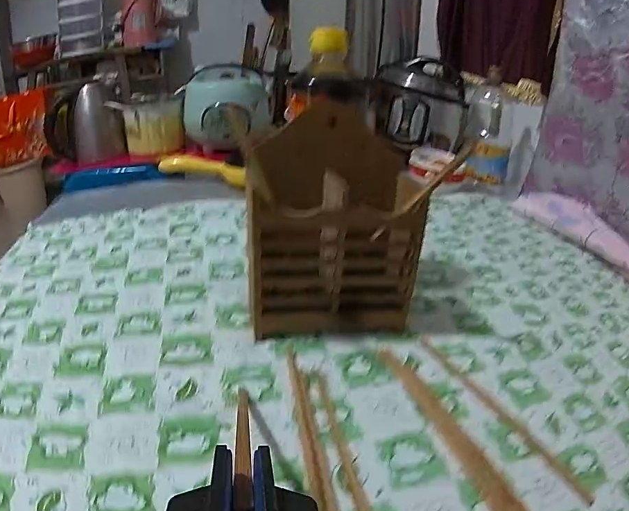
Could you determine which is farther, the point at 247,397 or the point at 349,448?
the point at 247,397

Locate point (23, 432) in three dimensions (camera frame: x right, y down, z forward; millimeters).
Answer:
(-204, 117, 229)

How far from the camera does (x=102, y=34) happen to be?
1819mm

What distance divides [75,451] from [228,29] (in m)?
2.53

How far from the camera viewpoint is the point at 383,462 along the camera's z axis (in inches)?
9.93

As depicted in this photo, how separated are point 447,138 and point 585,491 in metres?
1.00

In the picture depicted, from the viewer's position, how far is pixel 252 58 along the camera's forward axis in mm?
2341

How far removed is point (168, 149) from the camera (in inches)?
40.80

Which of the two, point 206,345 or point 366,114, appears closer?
point 206,345

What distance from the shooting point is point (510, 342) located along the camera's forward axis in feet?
1.29

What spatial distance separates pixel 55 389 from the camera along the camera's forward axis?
10.85 inches

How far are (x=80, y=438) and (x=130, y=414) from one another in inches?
1.60

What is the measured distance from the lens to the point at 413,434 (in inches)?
10.92

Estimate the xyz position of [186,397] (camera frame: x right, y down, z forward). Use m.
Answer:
(-0.092, 0.102, 0.286)

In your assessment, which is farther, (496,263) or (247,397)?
(496,263)

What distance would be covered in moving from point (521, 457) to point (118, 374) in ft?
1.04

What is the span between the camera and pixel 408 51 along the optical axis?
1877 mm

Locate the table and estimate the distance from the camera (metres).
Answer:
(116, 324), 0.362 metres
